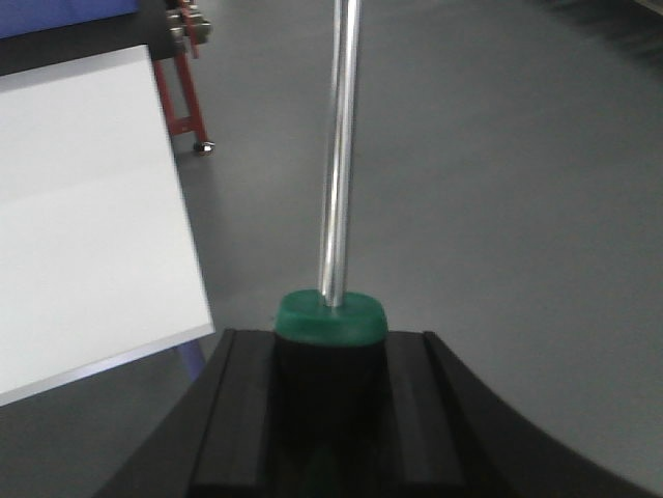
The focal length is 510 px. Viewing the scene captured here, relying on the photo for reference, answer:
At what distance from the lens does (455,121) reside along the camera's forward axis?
2.04 metres

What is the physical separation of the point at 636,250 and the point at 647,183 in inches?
13.08

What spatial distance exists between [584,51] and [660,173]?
836mm

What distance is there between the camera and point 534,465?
0.07 meters

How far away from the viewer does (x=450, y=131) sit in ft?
6.57

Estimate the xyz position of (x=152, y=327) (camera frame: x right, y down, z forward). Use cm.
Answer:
(-20.1, 10.8, 58.6)

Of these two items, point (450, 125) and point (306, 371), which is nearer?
point (306, 371)

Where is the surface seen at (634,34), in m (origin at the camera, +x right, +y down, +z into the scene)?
(1.432, -0.929, 2.436)

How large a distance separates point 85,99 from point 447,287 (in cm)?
105.2

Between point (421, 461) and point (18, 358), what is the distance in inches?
24.22

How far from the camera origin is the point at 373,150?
194.0 centimetres

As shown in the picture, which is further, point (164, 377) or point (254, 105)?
point (254, 105)

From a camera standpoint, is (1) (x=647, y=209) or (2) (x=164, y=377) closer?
(2) (x=164, y=377)

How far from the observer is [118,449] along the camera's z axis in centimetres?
126.0

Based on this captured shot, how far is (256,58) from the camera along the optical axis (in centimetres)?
241.9

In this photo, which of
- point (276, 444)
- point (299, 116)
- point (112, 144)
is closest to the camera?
point (276, 444)

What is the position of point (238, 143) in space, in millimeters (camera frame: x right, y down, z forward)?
(-357, -344, 2005)

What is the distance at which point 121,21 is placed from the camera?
3.367 feet

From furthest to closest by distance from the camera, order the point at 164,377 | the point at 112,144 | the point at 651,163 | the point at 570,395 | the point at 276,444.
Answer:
1. the point at 651,163
2. the point at 164,377
3. the point at 570,395
4. the point at 112,144
5. the point at 276,444

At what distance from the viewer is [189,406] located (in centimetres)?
8.5

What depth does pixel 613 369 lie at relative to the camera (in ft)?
4.31

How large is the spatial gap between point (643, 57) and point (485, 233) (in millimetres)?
1360
